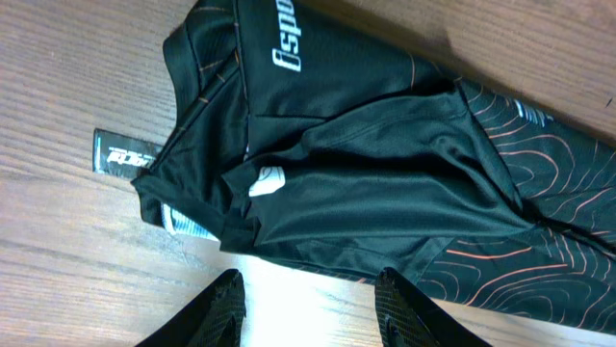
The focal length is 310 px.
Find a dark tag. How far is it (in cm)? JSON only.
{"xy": [121, 153], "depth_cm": 20.0}
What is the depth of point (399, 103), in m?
0.17
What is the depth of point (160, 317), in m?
0.27
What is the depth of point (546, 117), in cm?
19.7
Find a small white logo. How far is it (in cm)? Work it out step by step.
Position in the image: (265, 178)
Endpoints: (254, 183), (285, 177)
Span in the image = √((285 − 254)² + (183 − 177)²) = 32 px
Actual span ≈ 1.9 cm
Distance = focal length × actual span ÷ span in the image = 310 × 1.9 ÷ 32 = 18.4 cm
